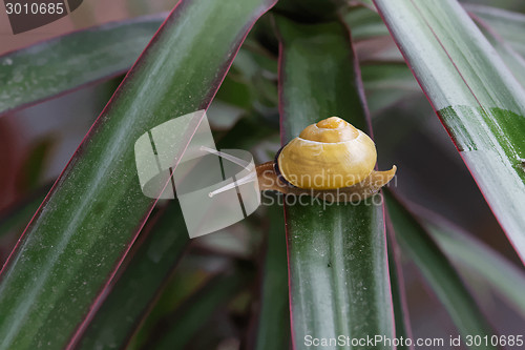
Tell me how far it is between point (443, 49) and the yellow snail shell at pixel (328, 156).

30 mm

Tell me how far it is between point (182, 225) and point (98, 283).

33 mm

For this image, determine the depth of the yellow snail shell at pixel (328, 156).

109 mm

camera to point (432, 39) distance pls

97 mm

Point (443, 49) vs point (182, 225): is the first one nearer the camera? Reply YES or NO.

YES

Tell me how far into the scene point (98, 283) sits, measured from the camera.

85 mm

